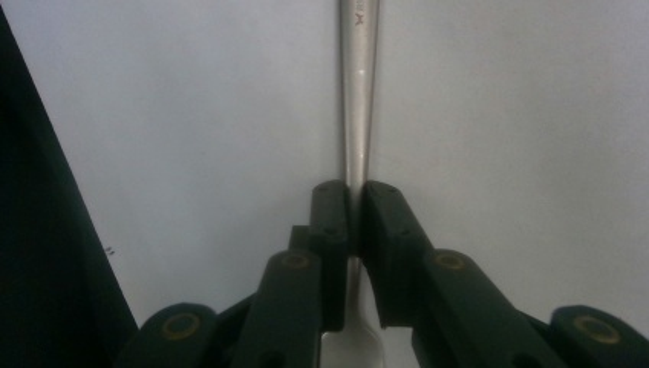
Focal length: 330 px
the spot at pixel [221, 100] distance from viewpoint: 11 cm.
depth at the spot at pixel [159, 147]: 11 cm.
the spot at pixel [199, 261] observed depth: 11 cm.
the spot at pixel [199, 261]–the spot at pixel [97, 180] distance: 4 cm.
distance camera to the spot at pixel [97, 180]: 11 cm.
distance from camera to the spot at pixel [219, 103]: 11 cm.
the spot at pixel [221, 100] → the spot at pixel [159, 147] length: 3 cm.
